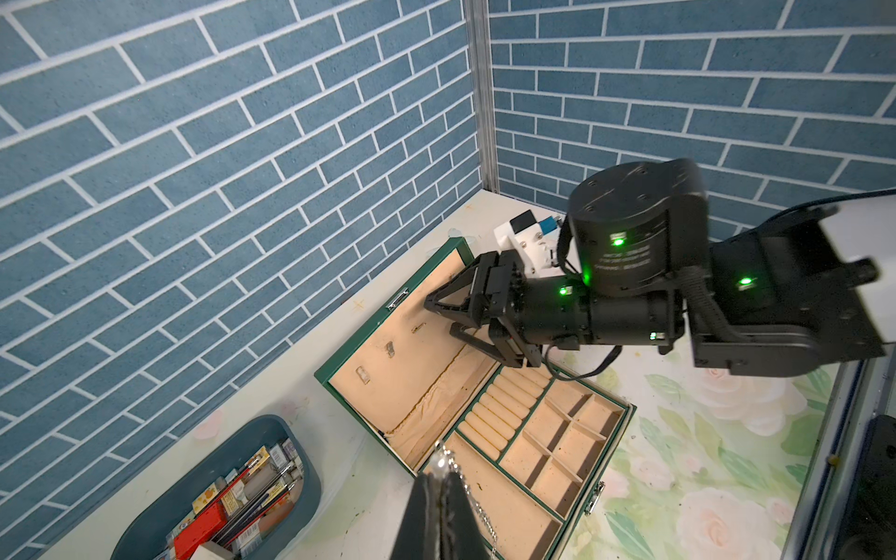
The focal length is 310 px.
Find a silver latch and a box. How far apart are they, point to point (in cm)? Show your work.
Silver latch: pixel (598, 491), depth ≈ 37.4 cm
Box: pixel (530, 430), depth ≈ 39.1 cm
Difference in the image plane ≈ 9.8 cm
Depth difference = 39.1 - 37.4 = 1.7 cm
Distance = √(difference in the image plane² + depth difference²) = √(9.8² + 1.7²) = 9.9 cm
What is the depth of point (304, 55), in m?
0.469
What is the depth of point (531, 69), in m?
0.625
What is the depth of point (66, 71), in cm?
32.5
